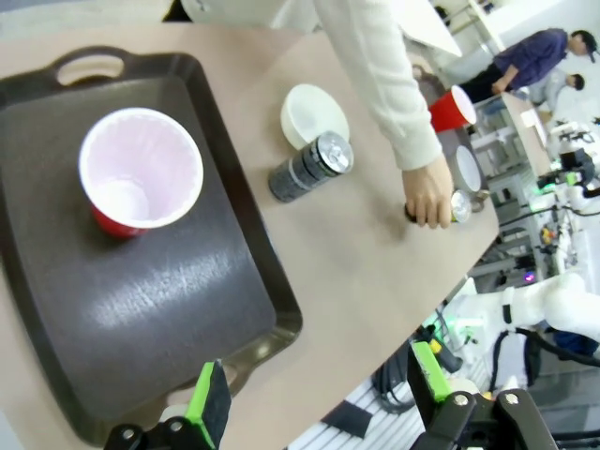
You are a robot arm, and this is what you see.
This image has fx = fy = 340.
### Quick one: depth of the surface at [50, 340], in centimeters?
24.4

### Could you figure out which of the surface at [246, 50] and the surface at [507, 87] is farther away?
surface at [507, 87]

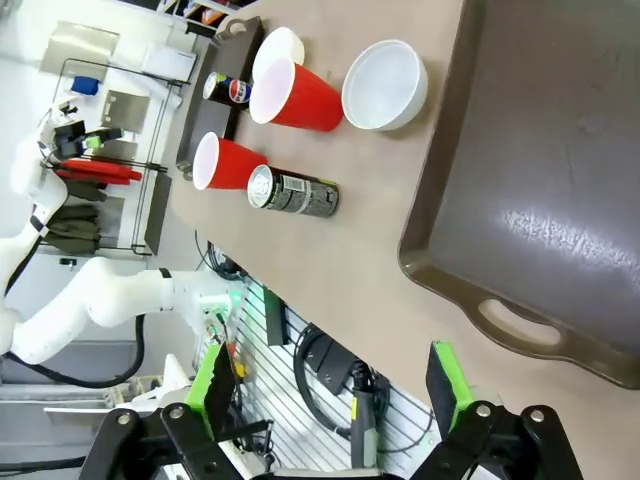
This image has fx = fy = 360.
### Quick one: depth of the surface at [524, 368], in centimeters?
28.8

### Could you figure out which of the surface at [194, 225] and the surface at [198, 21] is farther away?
surface at [198, 21]

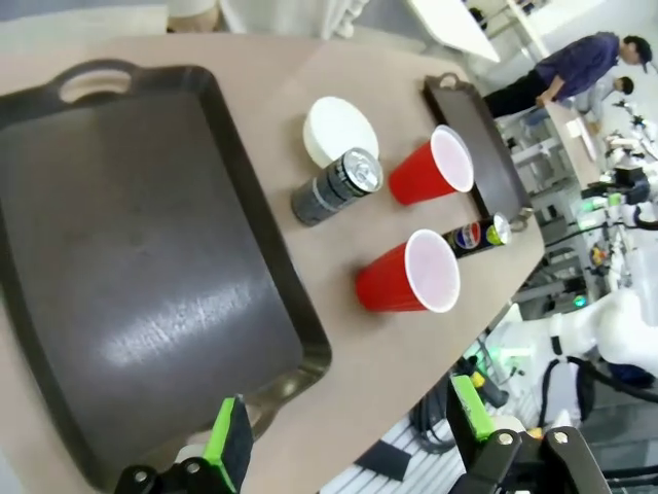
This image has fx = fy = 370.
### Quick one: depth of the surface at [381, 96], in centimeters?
64.4

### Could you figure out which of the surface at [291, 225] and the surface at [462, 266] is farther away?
surface at [462, 266]

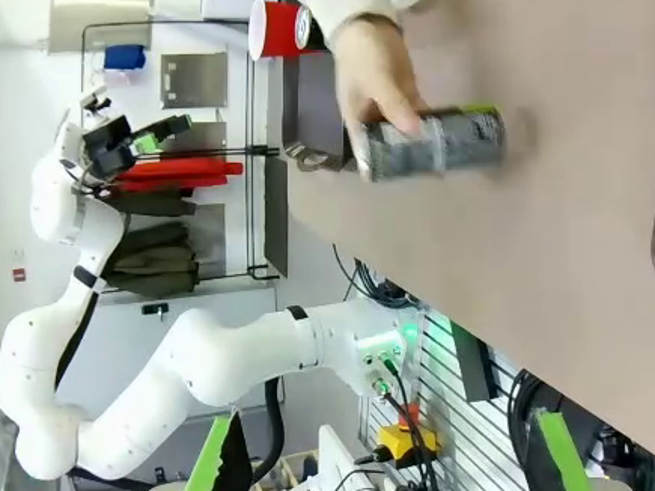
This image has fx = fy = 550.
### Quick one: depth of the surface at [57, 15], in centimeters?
318.5

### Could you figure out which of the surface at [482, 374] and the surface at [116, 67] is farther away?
surface at [116, 67]

